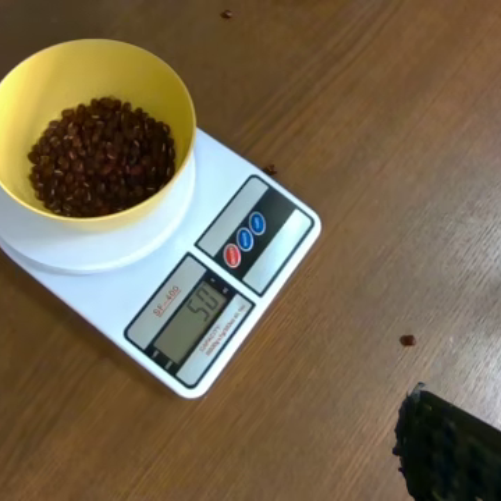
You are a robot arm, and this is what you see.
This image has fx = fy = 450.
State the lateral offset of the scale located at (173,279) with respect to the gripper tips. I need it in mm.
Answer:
Left 15 mm.
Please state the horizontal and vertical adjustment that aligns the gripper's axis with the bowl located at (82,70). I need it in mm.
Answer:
Left 72 mm / up 50 mm.
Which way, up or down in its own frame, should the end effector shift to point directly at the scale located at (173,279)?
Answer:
Down.
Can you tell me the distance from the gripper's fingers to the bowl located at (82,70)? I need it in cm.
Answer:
About 25.3 cm.
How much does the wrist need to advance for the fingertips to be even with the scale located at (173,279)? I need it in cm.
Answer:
About 18.2 cm.
